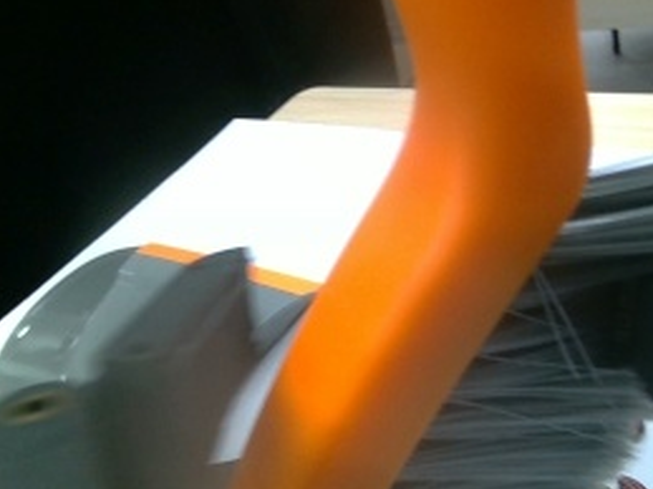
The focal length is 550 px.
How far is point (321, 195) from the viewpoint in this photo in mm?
413

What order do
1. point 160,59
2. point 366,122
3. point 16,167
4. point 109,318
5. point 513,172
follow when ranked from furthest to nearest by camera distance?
point 160,59, point 16,167, point 366,122, point 109,318, point 513,172

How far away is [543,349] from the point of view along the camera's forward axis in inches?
3.45

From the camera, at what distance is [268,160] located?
48.2cm

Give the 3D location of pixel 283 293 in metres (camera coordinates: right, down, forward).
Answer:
(-0.025, 0.030, 0.339)

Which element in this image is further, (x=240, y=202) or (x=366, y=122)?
(x=366, y=122)

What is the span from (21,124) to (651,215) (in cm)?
84.6

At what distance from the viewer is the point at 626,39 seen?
1.646 metres

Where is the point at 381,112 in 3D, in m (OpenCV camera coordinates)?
(0.053, -0.124, 0.512)

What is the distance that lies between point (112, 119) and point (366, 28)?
0.637 metres

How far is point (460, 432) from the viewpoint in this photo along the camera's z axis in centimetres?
9.2

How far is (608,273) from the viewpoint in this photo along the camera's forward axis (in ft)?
0.272

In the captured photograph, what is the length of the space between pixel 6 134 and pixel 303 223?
1.843ft

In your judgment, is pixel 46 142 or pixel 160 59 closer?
pixel 46 142

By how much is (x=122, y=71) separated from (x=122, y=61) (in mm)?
15

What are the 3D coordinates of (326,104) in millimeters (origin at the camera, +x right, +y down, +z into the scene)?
(2, -143, 566)

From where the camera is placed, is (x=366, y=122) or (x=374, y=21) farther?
(x=374, y=21)

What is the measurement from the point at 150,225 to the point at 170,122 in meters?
0.509

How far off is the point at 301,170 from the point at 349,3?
34.50 inches

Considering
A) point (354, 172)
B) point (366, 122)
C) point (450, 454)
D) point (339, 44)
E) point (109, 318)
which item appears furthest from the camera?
point (339, 44)

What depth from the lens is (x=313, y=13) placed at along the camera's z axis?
1.130 meters

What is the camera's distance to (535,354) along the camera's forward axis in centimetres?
8.8

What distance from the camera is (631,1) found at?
1171 millimetres
